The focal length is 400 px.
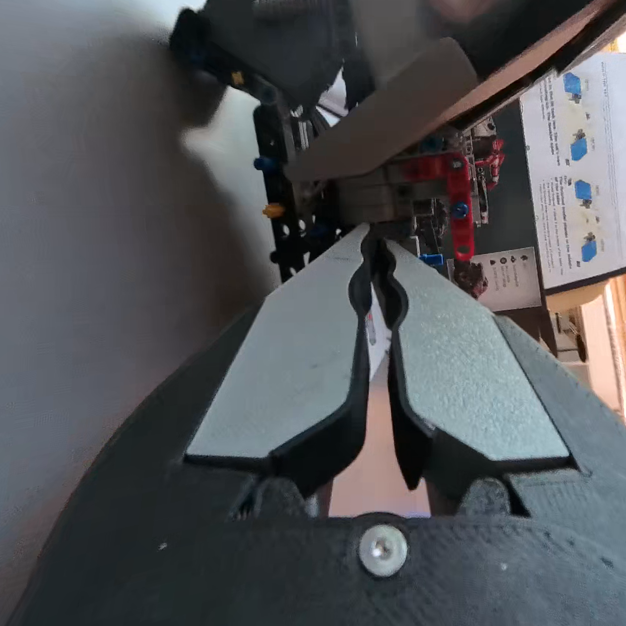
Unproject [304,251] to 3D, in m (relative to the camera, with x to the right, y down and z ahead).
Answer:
(-0.002, -0.025, 0.153)

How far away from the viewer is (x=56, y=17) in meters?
0.11

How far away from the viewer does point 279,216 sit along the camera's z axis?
5.74 inches

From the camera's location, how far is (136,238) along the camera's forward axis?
123mm

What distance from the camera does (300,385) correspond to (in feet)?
0.26

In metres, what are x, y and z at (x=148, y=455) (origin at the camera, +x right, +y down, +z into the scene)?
(-0.025, 0.021, 0.072)

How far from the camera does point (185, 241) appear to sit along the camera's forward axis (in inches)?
5.53

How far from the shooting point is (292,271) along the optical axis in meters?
0.16

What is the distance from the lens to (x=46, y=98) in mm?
102

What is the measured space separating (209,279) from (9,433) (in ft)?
0.23

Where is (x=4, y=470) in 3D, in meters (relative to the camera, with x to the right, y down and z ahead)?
(-0.057, 0.028, 0.092)

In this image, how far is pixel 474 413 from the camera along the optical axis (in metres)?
0.07

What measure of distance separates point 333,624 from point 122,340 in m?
0.09

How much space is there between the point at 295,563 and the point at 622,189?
2.050ft

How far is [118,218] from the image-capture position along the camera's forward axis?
118 mm
